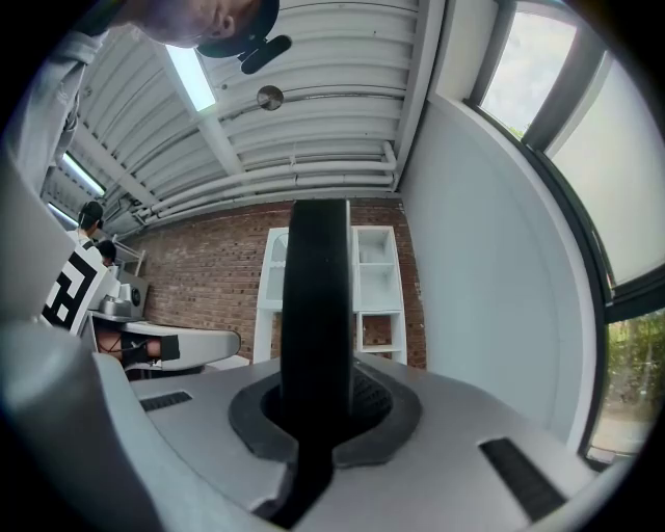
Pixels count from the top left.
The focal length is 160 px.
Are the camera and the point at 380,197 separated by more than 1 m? yes
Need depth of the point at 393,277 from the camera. The point at 393,277 lies at roughly 1.14 m from the camera.
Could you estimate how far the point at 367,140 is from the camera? The z-distance from the camera to the point at 367,140 is 1.47 m.
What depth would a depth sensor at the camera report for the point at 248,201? Measured from the camera, the point at 248,201 is 1.76 m away.
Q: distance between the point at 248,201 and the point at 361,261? A string stretched from the point at 248,201 to the point at 361,261 would measure 1.62 m.
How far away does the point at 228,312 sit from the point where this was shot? The distance from the camera to the point at 228,312 is 1.37 m.
